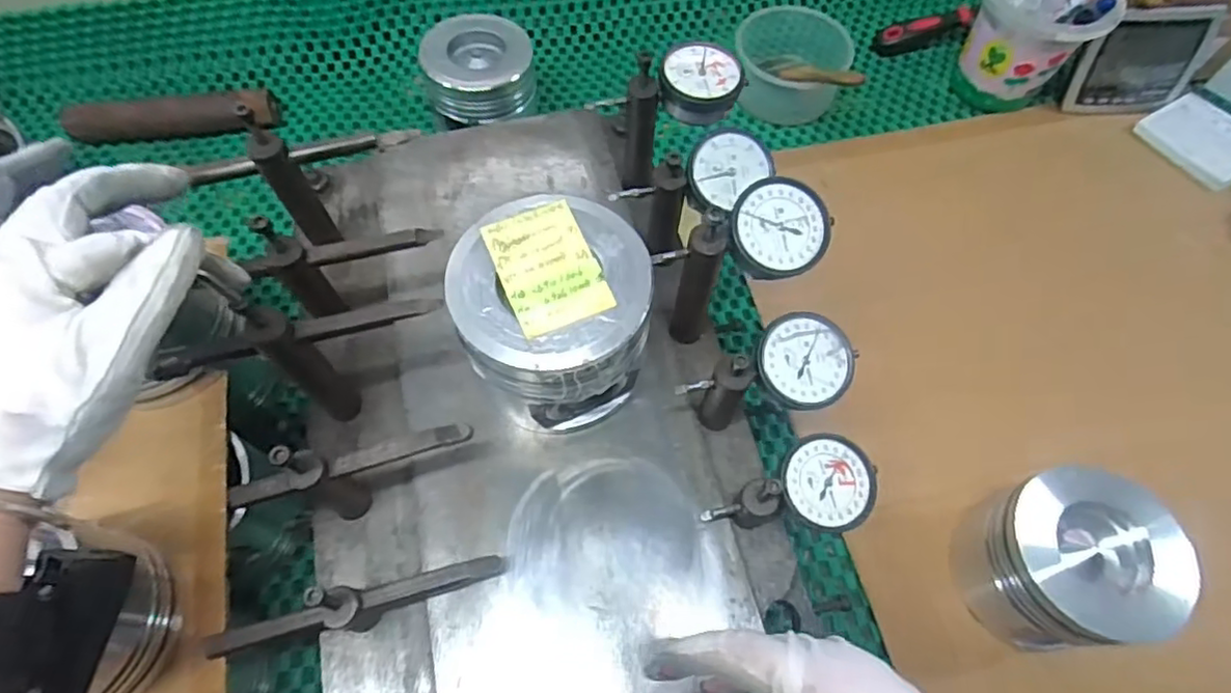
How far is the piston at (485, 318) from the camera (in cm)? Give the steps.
Endpoints: (548, 195), (549, 433)
Physical size: about 14.4 cm
Size in pixels = sqrt((549 - 548)^2 + (433 - 195)^2) = 238 px
Focal length: about 650 px
Depth = focal length * physical size / size in pixels = 650 * 14.4 / 238 = 39.3 cm
